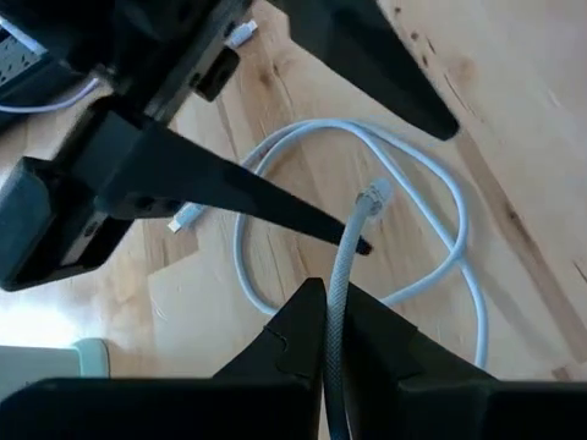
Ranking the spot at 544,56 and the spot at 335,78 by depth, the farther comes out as the spot at 335,78.
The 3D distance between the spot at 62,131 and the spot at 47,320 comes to 18.1 cm.
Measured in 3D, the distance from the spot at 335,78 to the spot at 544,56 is 11.7 cm.
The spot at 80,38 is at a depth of 10.7 cm.
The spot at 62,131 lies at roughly 37.5 cm from the camera.
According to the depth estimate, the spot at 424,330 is 18.7 cm from the camera.
